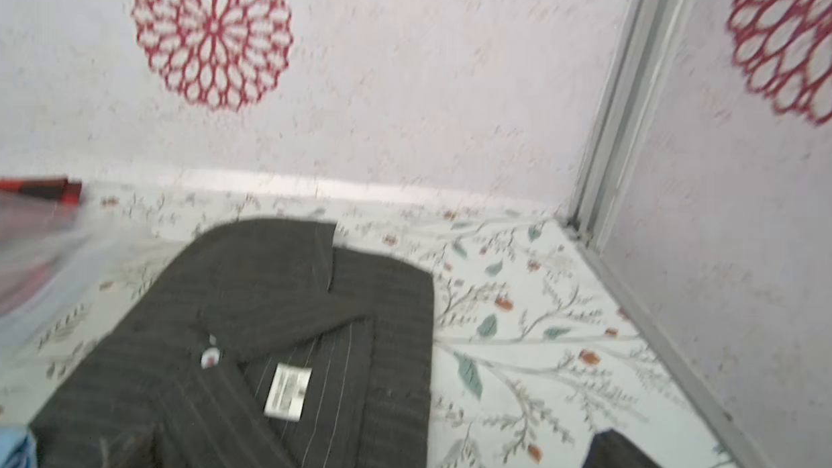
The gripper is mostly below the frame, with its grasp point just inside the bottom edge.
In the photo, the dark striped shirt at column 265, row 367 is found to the left of the gripper.
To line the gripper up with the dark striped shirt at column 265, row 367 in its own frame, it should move 0.071 meters left and 0.131 meters down.
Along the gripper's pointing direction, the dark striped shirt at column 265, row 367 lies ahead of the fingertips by 0.153 meters.
